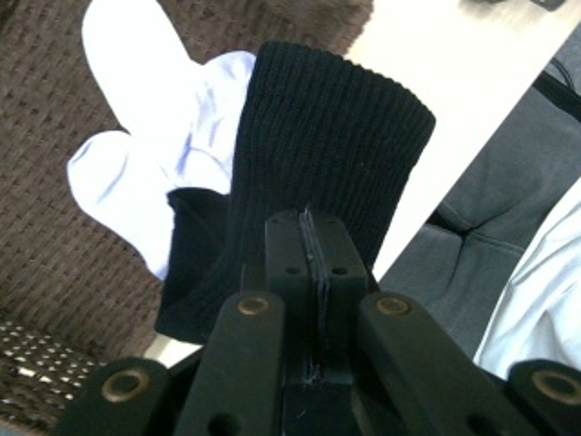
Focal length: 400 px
depth of the white sock located at (142, 153): 34.6 cm
more remote of the spot at pixel (178, 19) and the spot at pixel (315, 342): the spot at pixel (178, 19)
the spot at pixel (157, 100) depth value: 33.0 cm
est. distance the spot at pixel (496, 66) to the white sock located at (142, 153): 34.4 cm
